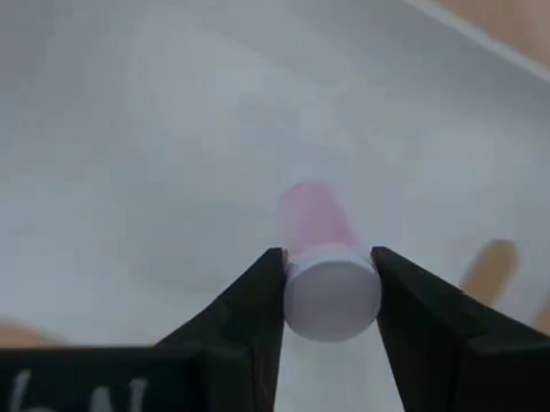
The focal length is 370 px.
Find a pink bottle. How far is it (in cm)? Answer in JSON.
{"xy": [332, 286], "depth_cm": 9.4}
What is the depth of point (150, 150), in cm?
16.5
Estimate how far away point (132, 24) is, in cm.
15.4
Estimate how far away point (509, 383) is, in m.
0.046
